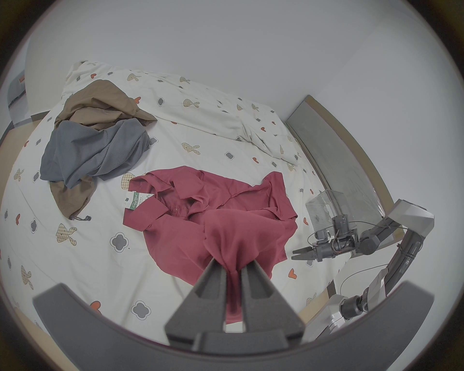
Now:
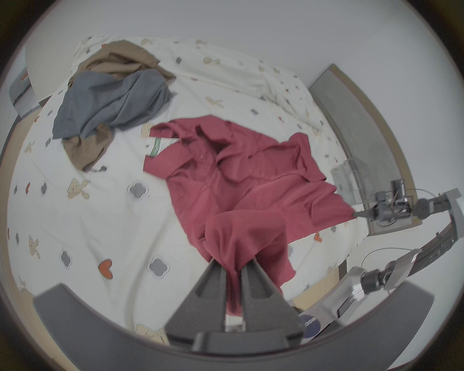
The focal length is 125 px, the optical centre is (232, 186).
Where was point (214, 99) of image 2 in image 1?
[191, 146]
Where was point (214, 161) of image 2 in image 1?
[187, 214]
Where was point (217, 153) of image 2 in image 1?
[190, 206]
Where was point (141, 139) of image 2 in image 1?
[122, 190]
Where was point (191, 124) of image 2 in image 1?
[167, 176]
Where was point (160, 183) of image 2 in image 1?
[138, 236]
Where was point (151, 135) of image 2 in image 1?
[130, 187]
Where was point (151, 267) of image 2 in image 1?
[134, 310]
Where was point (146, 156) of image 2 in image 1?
[126, 209]
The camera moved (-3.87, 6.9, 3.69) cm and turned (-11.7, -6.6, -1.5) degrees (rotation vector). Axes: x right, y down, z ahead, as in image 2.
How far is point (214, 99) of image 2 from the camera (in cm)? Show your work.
Same point in image 1: (191, 146)
Lens distortion: too large to triangulate
Estimated depth ≈ 42.6 cm
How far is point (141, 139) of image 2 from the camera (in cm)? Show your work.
Same point in image 1: (122, 190)
Lens distortion: too large to triangulate
Estimated depth ≈ 27.8 cm
